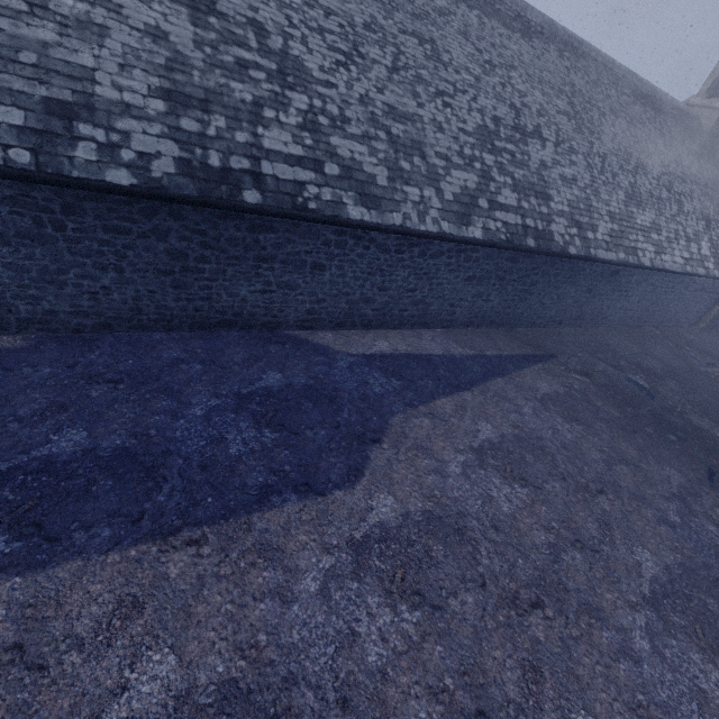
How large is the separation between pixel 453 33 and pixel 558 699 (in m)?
15.0

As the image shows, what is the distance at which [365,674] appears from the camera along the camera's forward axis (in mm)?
3912

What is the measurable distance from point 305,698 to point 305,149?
335 inches

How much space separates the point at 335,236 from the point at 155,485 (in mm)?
5740

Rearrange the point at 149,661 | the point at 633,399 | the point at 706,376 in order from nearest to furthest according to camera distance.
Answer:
the point at 149,661
the point at 633,399
the point at 706,376

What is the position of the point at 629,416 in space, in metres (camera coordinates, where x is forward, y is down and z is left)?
(10.01, 1.58, -7.52)

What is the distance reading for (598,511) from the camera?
678 centimetres

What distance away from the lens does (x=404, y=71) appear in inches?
364

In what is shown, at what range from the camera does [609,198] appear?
515 inches

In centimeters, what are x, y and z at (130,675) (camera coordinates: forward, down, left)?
(343, 302, 218)

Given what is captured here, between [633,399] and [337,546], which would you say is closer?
[337,546]

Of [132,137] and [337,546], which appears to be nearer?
[337,546]

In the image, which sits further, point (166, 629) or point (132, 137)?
point (132, 137)

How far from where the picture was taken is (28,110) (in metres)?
5.18

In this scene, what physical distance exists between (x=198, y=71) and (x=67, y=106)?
7.47ft

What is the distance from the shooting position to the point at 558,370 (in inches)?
438

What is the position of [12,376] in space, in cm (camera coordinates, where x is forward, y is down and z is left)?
(572, 28, 551)

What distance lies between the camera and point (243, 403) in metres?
6.56

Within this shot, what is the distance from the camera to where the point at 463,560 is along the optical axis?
528 cm

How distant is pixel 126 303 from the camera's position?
6.89 m

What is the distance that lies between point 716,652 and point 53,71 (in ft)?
42.5

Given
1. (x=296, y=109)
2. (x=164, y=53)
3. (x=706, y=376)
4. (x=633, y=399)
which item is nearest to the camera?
(x=164, y=53)

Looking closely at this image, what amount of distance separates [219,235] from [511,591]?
761 cm
